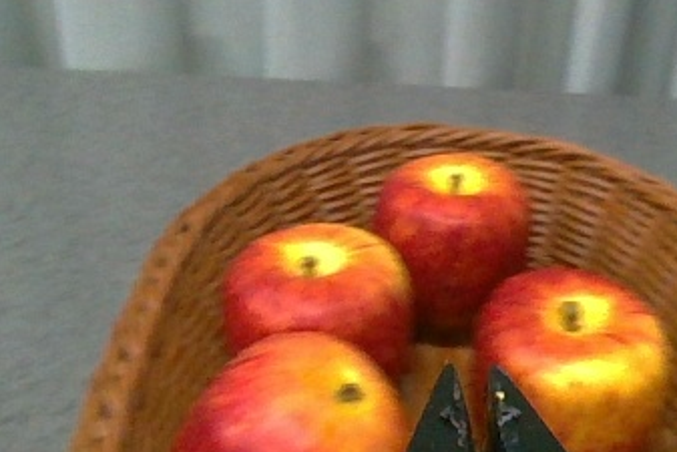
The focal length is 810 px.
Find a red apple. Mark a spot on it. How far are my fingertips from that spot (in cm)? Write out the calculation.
Where the fingertips would meet: pixel (453, 377), depth: about 10.2 cm
Red apple: pixel (332, 278), depth: about 28.4 cm
Ahead = object depth - fingertip depth = 28.4 - 10.2 = 18.2 cm
Right of the fingertips: about -2.7 cm
Down from the fingertips: about 0.3 cm
Straight-line distance = sqrt(ahead^2 + right^2 + down^2) = sqrt(18.2^2 + (-2.7)^2 + 0.3^2) = 18.4 cm
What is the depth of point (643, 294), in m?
0.36
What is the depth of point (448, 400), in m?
0.09
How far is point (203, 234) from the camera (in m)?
0.34
